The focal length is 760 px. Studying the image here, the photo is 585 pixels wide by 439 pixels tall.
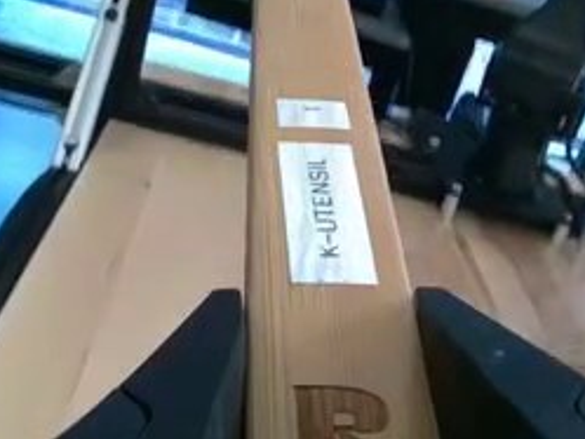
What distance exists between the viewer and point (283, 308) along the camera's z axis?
0.100 metres

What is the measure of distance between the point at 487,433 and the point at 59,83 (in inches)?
25.02

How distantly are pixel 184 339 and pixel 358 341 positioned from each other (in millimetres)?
23

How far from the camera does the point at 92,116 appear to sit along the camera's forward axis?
0.590 meters

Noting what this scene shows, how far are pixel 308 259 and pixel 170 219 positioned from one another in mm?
449

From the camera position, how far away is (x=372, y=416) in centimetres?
9.0

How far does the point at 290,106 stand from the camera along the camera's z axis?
130 millimetres

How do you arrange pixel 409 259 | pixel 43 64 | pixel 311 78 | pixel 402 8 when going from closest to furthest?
pixel 311 78
pixel 409 259
pixel 43 64
pixel 402 8

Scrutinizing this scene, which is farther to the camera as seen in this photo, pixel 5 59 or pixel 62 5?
pixel 62 5

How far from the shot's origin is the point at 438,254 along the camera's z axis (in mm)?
614

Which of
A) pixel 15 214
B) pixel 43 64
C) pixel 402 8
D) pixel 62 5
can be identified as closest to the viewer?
pixel 15 214

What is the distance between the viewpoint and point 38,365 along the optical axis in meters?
0.384

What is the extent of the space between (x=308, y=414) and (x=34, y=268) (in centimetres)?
39.4

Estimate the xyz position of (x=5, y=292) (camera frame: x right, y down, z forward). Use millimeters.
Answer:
(-163, 41, 427)

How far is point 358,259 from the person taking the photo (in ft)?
0.350

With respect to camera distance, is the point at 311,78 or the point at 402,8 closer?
the point at 311,78

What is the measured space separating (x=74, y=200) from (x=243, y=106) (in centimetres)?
24.0

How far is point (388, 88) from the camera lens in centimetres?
103.1

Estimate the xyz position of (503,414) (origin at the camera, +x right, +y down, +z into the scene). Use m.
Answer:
(0.020, 0.018, 0.072)

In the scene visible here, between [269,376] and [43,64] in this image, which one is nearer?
[269,376]

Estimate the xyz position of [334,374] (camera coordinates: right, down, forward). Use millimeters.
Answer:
(5, 19, 93)

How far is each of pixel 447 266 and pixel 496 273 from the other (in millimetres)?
45

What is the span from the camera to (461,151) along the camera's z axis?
0.740 m
